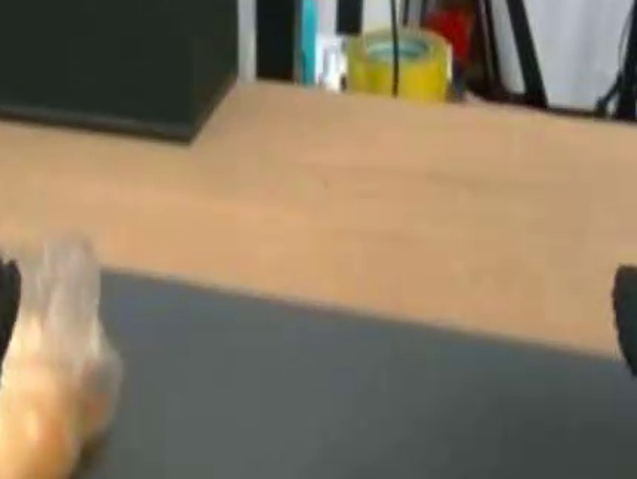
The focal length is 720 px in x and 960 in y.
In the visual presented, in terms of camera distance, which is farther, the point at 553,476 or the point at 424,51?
the point at 424,51

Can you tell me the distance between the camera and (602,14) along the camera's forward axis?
2494mm

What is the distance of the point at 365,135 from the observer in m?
0.521

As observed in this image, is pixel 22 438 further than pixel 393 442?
No

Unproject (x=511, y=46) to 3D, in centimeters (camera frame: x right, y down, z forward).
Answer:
(64.9, -48.8, 251.7)

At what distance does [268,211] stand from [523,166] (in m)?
0.177

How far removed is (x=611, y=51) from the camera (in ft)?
8.303

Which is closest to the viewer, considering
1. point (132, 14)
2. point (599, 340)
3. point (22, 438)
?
point (22, 438)

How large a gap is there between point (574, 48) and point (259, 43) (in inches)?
81.51

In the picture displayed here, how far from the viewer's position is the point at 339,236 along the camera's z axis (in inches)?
16.37

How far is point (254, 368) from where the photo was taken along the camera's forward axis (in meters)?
0.324

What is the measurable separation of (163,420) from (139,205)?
16.1 centimetres

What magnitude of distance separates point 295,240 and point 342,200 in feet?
0.160

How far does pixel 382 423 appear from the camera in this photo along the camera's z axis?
11.90 inches

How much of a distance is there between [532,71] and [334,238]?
69.65 inches

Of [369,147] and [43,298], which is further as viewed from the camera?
[369,147]

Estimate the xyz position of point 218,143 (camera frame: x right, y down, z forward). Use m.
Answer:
(-0.071, -0.051, 0.504)

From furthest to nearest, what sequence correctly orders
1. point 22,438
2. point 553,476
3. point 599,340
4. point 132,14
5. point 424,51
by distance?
1. point 424,51
2. point 132,14
3. point 599,340
4. point 553,476
5. point 22,438

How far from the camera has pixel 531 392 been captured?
321 millimetres

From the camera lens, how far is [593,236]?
1.398 ft

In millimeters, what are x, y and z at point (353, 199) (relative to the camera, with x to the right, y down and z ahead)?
(21, -18, 450)

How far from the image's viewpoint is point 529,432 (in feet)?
0.996

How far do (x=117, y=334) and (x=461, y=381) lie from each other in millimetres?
160
